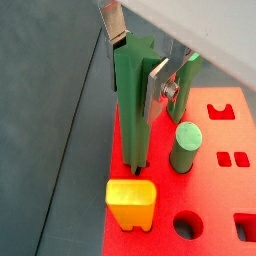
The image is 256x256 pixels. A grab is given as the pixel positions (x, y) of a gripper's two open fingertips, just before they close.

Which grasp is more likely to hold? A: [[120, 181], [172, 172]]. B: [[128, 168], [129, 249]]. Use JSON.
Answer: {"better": "B", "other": "finger_hits_object"}

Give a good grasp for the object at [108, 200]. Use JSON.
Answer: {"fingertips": [[132, 179], [132, 233]]}

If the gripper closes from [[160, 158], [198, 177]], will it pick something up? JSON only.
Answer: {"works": false, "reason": "blocked"}

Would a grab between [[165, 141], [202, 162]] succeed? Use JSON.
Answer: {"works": true}

